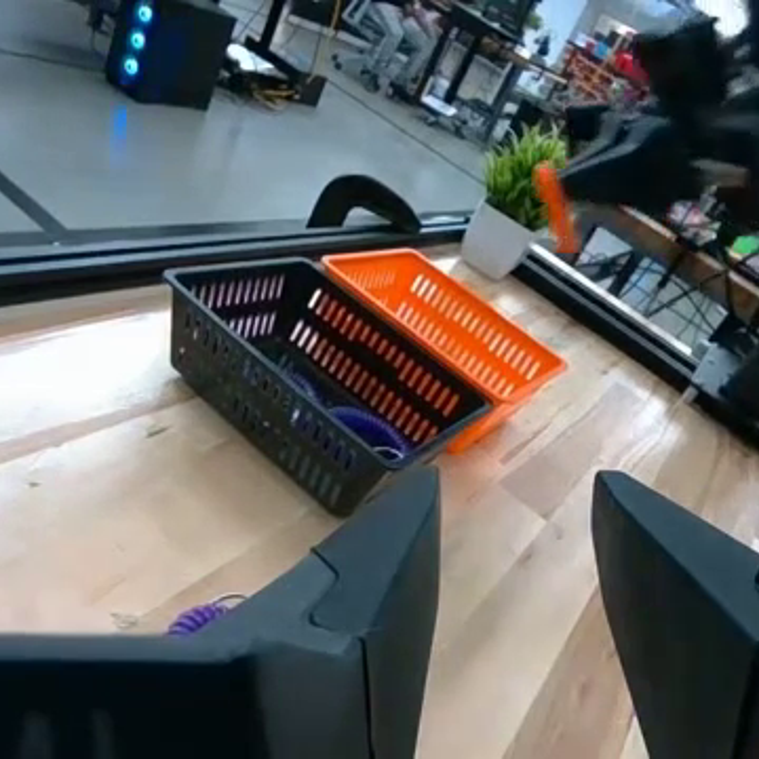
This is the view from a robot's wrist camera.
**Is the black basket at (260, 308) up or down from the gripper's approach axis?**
down

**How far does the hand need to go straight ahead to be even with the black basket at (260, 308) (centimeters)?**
30.3 centimeters

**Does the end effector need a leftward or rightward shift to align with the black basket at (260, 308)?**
left

